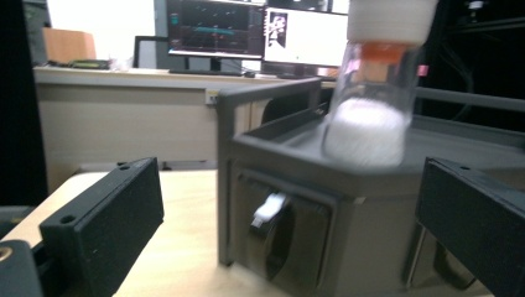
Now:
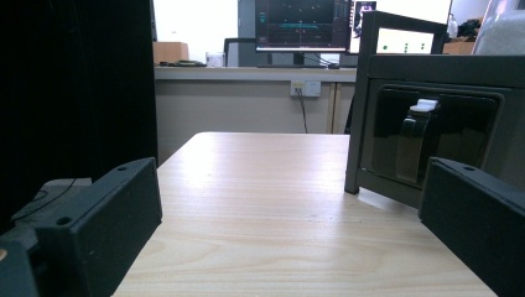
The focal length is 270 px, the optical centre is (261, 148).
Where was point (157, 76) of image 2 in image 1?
[41, 79]
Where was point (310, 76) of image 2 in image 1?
[225, 84]
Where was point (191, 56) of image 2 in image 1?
[97, 49]
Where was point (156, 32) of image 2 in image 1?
[49, 16]
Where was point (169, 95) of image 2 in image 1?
[60, 102]
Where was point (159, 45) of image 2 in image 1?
[55, 33]
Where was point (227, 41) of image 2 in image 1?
[138, 39]
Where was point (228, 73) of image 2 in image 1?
[134, 79]
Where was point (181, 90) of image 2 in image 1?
[76, 96]
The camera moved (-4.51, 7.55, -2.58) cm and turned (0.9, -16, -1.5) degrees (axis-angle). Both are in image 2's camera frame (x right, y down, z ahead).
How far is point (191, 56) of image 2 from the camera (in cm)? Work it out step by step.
Same point in image 1: (97, 49)
Lens distortion: small
Without the rotation = (97, 49) rotated by (-0.9, 16, 1.5) degrees = (190, 62)
Shift in y = 62 − 56 = 6 px, too small to triangulate
Estimated depth ≈ 390.7 cm
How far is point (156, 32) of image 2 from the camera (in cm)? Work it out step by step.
Same point in image 1: (49, 16)
Lens distortion: small
Without the rotation = (49, 16) rotated by (-0.9, 16, 1.5) degrees = (155, 37)
Shift in y = 37 − 32 = 5 px, too small to triangulate
Estimated depth ≈ 390.2 cm
